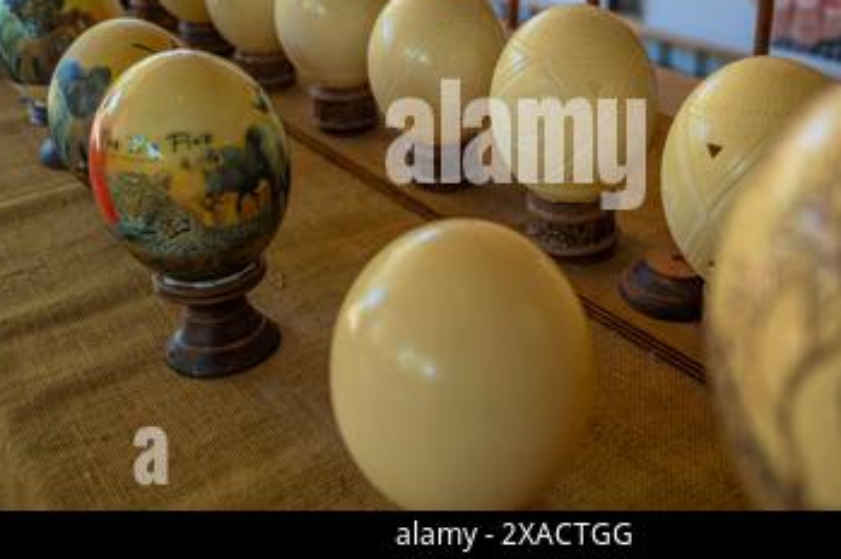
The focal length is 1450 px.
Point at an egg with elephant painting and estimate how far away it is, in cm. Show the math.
Position in the image: (189, 165)
Opposite edges: (162, 54), (218, 278)
Span in pixels = √((218 − 162)² + (278 − 54)²) = 231 px
True span ≈ 14.3 cm
Distance = focal length × true span / span in pixels = 1450 × 14.3 / 231 = 89.8 cm
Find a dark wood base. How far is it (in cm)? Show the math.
Position in the image: (218, 326)
Opposite edges: (155, 290), (278, 345)
Span in pixels = √((278 − 155)² + (345 − 290)²) = 135 px
True span ≈ 9.1 cm
Distance = focal length × true span / span in pixels = 1450 × 9.1 / 135 = 97.7 cm
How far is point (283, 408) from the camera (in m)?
0.942
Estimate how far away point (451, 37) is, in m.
1.123
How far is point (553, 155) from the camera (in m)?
1.022
